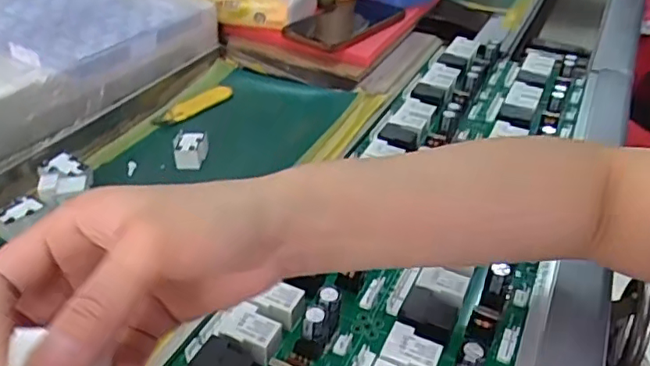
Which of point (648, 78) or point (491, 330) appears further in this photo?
point (648, 78)

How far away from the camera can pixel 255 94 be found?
0.594 m

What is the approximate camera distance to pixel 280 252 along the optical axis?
0.246m

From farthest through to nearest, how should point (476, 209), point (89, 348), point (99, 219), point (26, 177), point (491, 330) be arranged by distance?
1. point (26, 177)
2. point (491, 330)
3. point (476, 209)
4. point (99, 219)
5. point (89, 348)

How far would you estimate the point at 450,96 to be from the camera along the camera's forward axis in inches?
24.24

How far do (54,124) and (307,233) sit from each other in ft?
1.290

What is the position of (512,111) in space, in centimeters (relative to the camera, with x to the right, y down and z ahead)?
(18.8, -7.1, 57.7)

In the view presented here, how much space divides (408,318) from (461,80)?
355mm

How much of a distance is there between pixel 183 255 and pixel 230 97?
0.429 metres

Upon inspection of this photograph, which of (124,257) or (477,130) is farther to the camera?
(477,130)

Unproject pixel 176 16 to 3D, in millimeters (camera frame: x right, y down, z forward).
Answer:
(-153, -172, 596)

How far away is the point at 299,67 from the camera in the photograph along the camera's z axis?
67.3 cm

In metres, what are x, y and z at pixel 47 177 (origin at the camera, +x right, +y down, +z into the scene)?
(-0.213, -0.004, 0.442)

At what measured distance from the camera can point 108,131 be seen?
53.0 centimetres

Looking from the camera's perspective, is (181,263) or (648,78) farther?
(648,78)

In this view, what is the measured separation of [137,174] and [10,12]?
24.1 centimetres

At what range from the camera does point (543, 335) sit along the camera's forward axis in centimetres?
35.4

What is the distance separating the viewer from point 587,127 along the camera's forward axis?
0.741 meters

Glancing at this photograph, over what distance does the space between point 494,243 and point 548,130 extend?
286 mm

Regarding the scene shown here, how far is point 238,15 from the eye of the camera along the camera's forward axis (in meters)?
0.698

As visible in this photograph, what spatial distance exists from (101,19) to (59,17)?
0.042 metres

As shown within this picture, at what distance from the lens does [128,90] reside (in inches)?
23.46

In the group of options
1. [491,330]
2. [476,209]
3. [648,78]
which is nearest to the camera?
[476,209]
